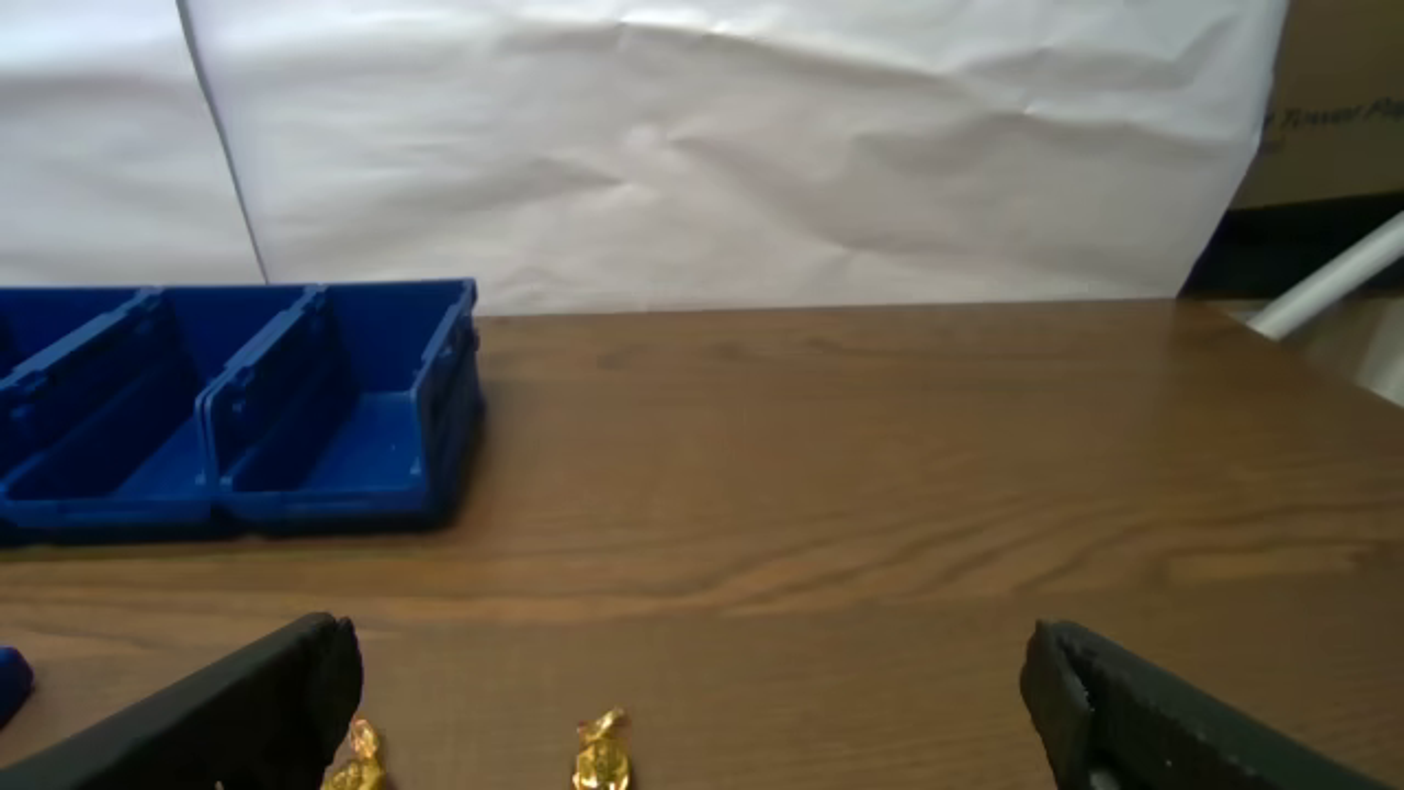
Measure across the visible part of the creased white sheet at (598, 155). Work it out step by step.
True size ~ 80.5 cm
Endpoints: (235, 155), (1251, 155)
Apparent size = 1251 - 235 = 1016 px
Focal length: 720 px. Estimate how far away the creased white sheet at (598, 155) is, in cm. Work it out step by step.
Depth = focal length * true size / apparent size = 720 * 80.5 / 1016 = 57.0 cm
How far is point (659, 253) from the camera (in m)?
0.59
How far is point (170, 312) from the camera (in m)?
0.44
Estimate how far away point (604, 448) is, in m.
0.44
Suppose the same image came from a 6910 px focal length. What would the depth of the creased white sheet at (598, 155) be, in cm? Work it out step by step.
Depth = focal length * true size / apparent size = 6910 * 80.5 / 1016 = 547.5 cm
